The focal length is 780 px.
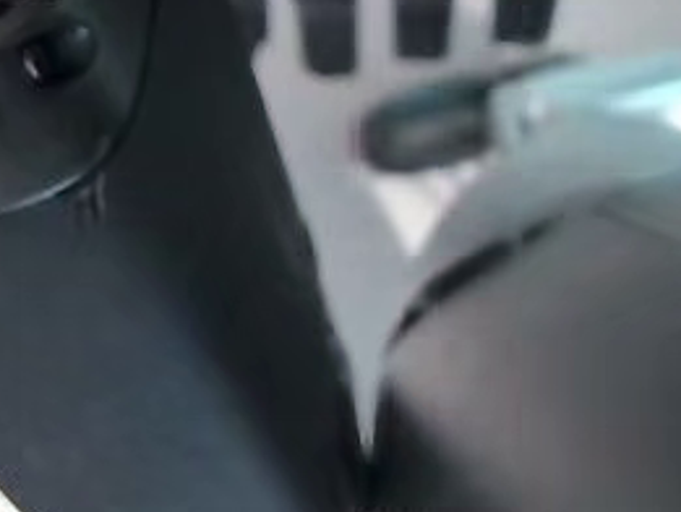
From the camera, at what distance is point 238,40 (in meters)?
0.06

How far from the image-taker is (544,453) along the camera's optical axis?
111mm

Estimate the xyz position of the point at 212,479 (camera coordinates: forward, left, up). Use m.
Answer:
(0.082, 0.013, -0.022)

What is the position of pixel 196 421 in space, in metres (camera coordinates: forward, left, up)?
(0.073, 0.013, -0.015)

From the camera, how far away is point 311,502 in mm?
101

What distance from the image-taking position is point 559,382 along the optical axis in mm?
115

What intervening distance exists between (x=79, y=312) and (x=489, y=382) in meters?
0.08

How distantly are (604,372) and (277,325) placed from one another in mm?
57

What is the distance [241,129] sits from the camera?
0.221ft

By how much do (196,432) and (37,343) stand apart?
19 millimetres

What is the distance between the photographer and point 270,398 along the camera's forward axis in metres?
0.08

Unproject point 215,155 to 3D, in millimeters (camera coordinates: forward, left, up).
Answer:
(61, 10, 8)

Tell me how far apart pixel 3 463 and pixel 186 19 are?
0.149ft

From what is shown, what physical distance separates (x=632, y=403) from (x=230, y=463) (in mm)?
56

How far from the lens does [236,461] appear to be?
0.08 metres

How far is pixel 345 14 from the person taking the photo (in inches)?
6.44

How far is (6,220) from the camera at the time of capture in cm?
5.3
